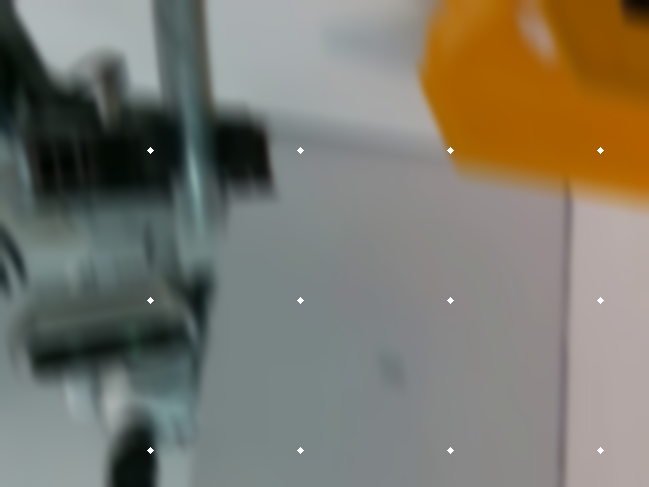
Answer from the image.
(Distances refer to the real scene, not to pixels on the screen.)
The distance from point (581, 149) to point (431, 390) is 33.9 cm.
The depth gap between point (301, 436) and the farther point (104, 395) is 145.9 cm.
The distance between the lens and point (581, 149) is 48.1 cm.
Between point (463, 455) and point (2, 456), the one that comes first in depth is point (463, 455).
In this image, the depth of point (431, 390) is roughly 71.9 cm.
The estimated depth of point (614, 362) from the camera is 66.3 cm.
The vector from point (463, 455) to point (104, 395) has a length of 169.6 cm.
